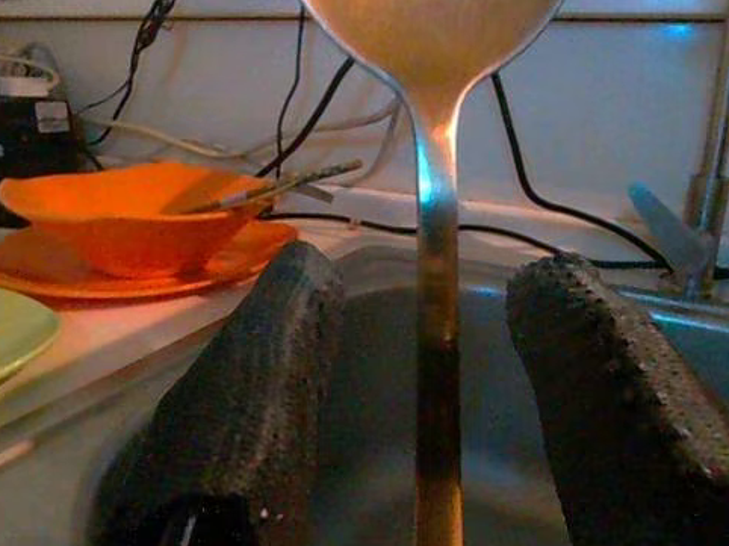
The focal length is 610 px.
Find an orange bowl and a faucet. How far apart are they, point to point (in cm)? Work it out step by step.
Orange bowl: pixel (155, 191), depth ~ 49.3 cm
Faucet: pixel (691, 239), depth ~ 38.8 cm
Difference across the image ~ 39.0 cm
Depth difference = 49.3 - 38.8 = 10.5 cm
Straight-line distance = sqrt(difference across the image**2 + depth difference**2) = sqrt(39.0**2 + 10.5**2) = 40.4 cm
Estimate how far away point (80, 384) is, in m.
0.28
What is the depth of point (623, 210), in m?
0.47
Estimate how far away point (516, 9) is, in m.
0.12
